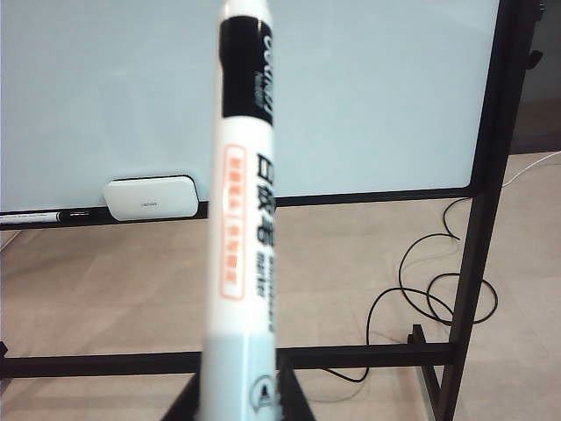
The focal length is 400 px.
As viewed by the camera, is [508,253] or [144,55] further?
[508,253]

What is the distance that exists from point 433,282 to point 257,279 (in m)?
1.389

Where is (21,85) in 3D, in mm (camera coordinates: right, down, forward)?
(-343, -161, 519)

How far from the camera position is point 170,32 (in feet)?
1.559

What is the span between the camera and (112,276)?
158.4cm

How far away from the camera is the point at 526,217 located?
5.329ft

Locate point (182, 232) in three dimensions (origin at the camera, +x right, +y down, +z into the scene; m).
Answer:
(-0.464, 0.106, 1.800)

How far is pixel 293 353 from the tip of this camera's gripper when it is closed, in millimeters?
703

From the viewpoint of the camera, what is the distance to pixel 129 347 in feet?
4.161

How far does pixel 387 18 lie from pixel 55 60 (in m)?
0.407

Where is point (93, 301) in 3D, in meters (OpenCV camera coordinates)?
(-0.706, 0.338, 1.473)

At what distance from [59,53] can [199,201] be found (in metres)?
0.255

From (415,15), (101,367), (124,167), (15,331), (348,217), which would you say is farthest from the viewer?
(348,217)

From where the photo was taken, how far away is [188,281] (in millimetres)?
1508

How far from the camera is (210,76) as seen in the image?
1.642ft

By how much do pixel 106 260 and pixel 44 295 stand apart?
256 mm

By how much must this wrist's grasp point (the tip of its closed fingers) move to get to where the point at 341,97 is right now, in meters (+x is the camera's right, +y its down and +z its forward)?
(0.080, -0.179, 0.411)

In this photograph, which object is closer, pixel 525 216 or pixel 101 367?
pixel 101 367

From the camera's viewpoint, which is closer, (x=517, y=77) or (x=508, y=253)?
(x=517, y=77)

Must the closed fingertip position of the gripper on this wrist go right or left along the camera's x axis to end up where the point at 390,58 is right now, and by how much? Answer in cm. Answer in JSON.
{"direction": "right", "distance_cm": 13.5}

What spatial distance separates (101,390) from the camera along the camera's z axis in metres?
1.145

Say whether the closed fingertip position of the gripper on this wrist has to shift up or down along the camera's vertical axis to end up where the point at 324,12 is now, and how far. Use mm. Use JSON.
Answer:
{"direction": "up", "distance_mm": 261}

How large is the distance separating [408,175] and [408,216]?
121.7 centimetres

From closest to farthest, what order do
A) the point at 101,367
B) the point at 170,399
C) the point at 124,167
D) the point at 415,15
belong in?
the point at 415,15, the point at 124,167, the point at 101,367, the point at 170,399

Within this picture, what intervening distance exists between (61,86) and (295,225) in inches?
51.05

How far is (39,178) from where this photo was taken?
0.591m

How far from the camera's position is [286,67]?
0.490 metres
